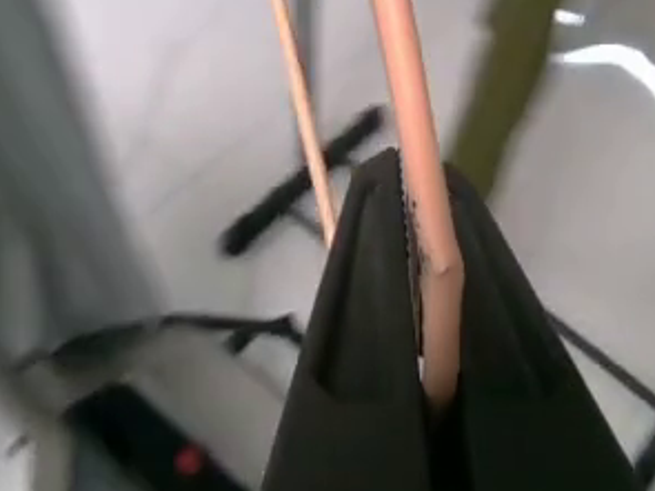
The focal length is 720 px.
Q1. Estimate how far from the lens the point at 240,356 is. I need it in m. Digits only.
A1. 1.2

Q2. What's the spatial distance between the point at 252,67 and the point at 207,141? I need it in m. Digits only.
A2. 0.2

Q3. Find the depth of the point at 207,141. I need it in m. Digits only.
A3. 1.3

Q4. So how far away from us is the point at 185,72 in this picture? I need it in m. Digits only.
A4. 1.4

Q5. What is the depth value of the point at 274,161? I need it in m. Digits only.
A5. 1.3

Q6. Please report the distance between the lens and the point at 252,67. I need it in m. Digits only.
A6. 1.4

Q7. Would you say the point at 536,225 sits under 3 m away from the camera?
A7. yes

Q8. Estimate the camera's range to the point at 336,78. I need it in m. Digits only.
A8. 1.4

